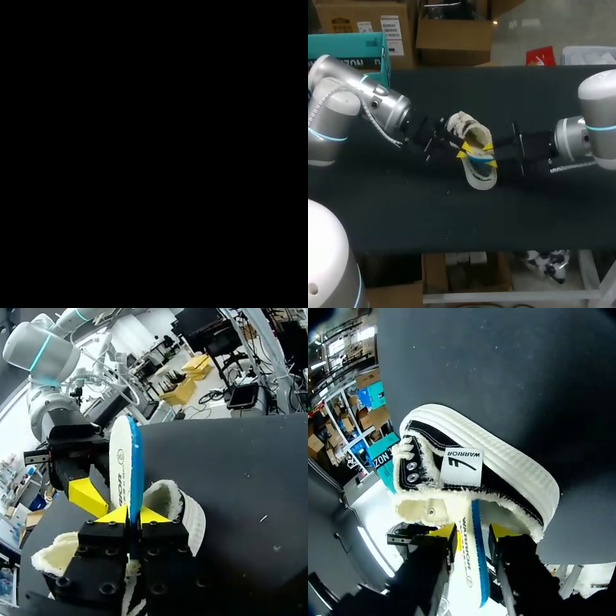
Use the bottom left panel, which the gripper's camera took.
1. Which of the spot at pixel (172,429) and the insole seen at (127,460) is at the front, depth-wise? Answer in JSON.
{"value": "insole seen at (127,460)"}
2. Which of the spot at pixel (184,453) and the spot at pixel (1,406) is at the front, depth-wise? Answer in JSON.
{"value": "spot at pixel (184,453)"}
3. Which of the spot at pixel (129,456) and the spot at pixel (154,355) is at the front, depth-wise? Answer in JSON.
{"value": "spot at pixel (129,456)"}
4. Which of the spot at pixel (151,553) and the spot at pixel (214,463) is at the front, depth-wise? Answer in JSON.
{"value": "spot at pixel (151,553)"}
